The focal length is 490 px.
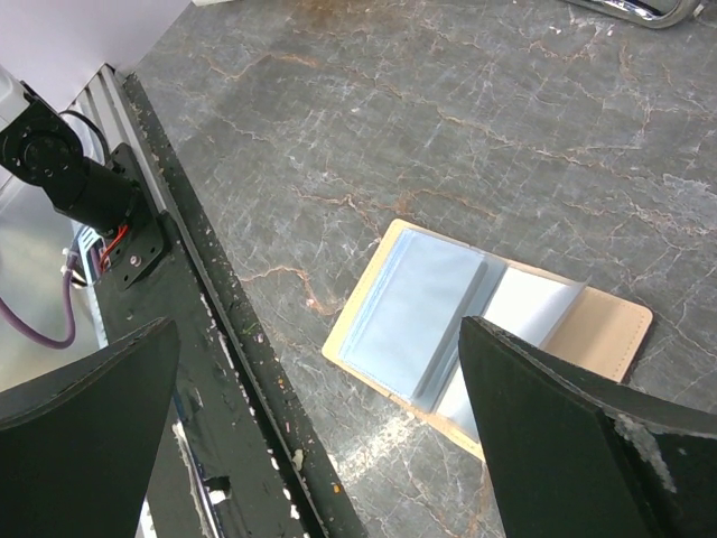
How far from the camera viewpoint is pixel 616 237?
0.263 metres

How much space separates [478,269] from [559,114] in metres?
0.111

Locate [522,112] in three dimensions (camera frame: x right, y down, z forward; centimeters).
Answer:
(10.4, -10.0, 31.6)

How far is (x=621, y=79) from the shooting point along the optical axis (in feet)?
0.959

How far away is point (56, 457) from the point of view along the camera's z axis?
0.253ft

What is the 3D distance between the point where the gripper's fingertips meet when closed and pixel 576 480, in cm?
8.3

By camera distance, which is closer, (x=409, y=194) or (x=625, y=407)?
(x=625, y=407)

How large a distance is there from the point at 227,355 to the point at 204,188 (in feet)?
0.577

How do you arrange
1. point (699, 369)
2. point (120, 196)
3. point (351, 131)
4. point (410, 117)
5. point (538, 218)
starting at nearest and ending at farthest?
point (699, 369) < point (538, 218) < point (410, 117) < point (351, 131) < point (120, 196)

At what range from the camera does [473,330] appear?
0.458 ft

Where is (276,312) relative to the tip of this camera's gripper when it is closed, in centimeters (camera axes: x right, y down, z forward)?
(-5.0, 1.5, 21.0)

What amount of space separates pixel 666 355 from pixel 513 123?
0.534ft

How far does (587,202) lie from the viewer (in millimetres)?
277

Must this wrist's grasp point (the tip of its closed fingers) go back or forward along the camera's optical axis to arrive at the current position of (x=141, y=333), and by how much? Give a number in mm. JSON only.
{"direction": "back", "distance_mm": 29}

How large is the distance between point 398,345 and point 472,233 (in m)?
0.083

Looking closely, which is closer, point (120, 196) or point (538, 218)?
point (538, 218)

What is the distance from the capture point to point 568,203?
28.1 centimetres

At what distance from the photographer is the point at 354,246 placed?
1.130 feet

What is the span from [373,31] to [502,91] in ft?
0.474

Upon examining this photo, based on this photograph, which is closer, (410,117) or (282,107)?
(410,117)

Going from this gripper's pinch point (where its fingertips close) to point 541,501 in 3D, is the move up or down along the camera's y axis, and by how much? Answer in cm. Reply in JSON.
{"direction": "down", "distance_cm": 2.8}

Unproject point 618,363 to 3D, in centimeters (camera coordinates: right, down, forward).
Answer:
(12.3, 4.5, 23.7)

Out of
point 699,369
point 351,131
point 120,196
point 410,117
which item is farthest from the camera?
point 120,196

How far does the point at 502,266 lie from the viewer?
0.282 metres

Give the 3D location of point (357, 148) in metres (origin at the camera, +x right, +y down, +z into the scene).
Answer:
(-0.001, -0.093, 0.375)

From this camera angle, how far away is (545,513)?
0.315ft

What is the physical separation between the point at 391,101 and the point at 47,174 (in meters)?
0.298
